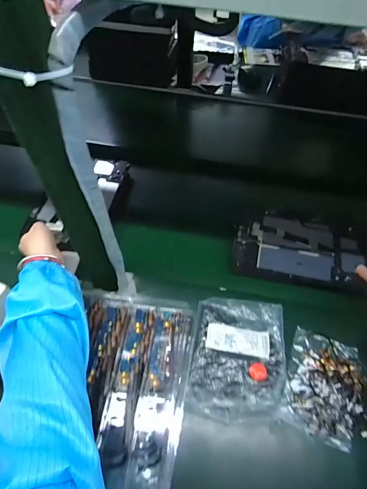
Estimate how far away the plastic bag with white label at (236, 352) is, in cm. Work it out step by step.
Endpoints: (234, 298), (234, 422)
Physical size ≈ 19.0 cm
Apparent size = 422 - 298 = 124 px
Focal length ≈ 290 px
Distance from the camera = focal length * physical size / apparent size = 290 * 19.0 / 124 = 44.4 cm
